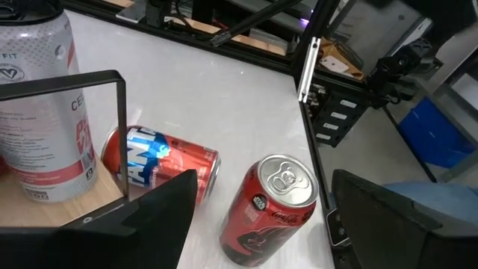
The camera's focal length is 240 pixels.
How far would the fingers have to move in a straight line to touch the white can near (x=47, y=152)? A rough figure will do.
0.15 m

